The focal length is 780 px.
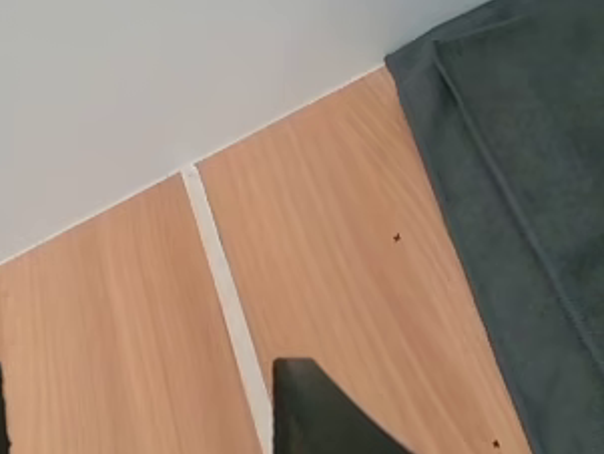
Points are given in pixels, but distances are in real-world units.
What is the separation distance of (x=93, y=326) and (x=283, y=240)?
0.133m

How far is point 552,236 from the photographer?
1.354 feet

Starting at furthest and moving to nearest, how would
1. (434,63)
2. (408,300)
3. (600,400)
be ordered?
(434,63) → (408,300) → (600,400)

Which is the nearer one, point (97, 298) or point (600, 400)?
point (600, 400)

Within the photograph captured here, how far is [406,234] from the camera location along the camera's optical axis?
44.1 cm

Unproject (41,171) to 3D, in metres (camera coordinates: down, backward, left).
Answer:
(-0.035, -0.480, 0.165)

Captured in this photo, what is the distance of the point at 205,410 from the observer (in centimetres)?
43.1

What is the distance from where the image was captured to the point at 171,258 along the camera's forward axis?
48.6cm

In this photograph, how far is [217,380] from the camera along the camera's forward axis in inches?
17.20

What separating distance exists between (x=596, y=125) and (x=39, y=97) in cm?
30.6

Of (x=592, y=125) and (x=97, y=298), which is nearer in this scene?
(x=592, y=125)

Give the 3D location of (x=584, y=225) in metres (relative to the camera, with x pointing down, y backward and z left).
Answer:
(-0.001, -0.409, -0.141)

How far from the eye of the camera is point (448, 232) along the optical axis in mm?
432

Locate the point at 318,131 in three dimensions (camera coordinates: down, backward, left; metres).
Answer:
(-0.060, -0.494, -0.009)

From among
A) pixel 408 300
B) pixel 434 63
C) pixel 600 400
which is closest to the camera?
pixel 600 400

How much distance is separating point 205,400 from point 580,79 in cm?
27.4

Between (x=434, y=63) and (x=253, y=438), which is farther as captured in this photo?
(x=434, y=63)

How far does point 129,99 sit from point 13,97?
0.066m

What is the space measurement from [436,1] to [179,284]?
0.743ft

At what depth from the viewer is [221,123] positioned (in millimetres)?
494

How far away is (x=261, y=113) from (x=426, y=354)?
185 mm

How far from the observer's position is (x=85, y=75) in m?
0.423

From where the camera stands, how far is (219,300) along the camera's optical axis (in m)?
0.460
